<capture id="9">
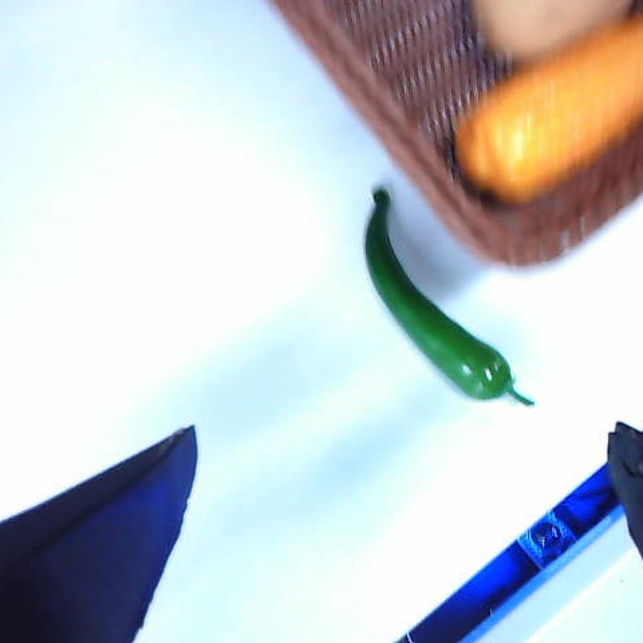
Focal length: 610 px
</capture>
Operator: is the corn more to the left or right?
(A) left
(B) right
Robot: B
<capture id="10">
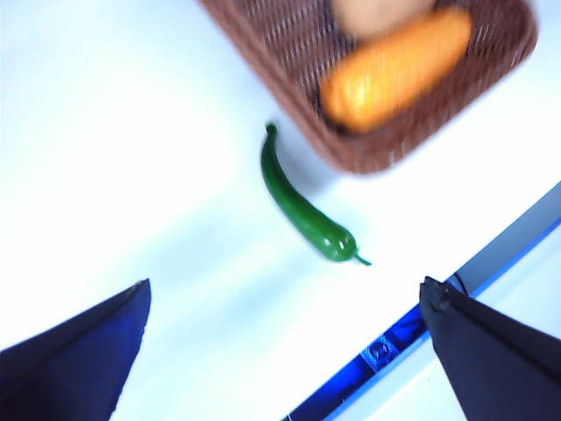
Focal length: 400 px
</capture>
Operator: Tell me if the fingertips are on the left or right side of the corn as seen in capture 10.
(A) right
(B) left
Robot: B
